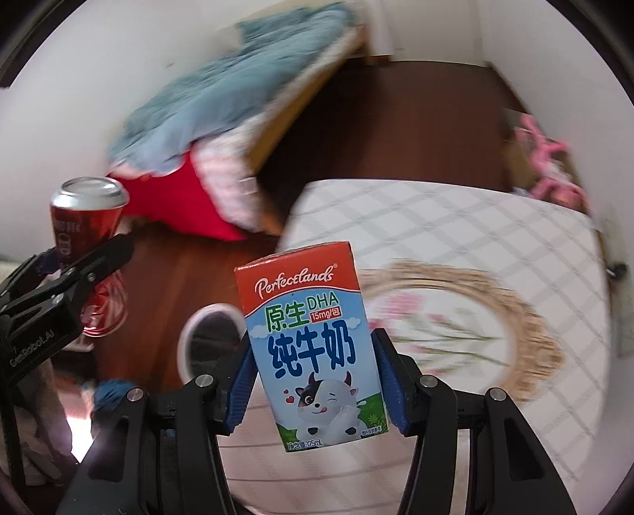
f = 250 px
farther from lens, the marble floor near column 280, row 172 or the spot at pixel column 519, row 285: Marble floor not visible.
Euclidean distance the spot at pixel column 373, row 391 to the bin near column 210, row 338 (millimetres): 663
